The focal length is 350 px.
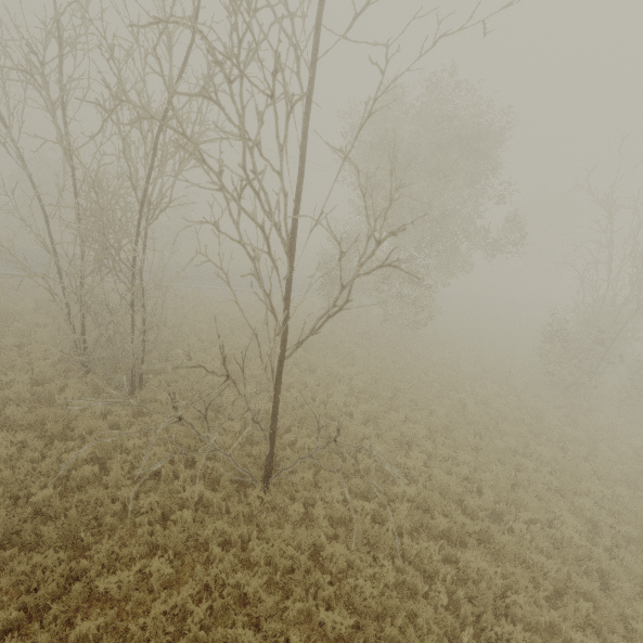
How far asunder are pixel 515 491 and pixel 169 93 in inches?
511

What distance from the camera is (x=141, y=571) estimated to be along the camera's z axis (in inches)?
259

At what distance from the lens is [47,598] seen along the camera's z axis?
5.83 metres

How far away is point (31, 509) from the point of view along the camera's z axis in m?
7.16

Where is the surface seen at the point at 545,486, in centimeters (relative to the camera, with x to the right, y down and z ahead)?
(683, 501, 1031)

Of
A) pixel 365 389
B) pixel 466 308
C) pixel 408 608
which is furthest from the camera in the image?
pixel 466 308

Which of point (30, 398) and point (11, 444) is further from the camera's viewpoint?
point (30, 398)

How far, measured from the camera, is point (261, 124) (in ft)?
21.8

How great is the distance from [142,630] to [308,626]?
2755 mm

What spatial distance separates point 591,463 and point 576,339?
265 inches

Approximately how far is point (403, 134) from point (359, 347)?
11015mm

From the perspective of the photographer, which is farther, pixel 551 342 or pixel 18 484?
pixel 551 342

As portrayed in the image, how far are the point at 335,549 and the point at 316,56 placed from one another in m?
9.49

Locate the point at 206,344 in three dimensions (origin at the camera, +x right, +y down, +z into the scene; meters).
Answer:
(-5.04, 1.02, 15.46)

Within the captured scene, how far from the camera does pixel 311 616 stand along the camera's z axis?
630cm

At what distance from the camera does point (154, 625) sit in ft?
19.2

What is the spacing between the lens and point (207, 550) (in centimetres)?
717

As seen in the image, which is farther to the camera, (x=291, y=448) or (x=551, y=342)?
(x=551, y=342)

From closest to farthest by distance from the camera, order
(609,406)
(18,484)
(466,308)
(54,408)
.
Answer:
(18,484)
(54,408)
(609,406)
(466,308)

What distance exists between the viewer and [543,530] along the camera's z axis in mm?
8794

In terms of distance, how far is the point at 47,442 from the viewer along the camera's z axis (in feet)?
30.1

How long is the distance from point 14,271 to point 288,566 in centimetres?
2273

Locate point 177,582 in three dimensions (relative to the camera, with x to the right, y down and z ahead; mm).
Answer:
(-2668, 4863, 6500)
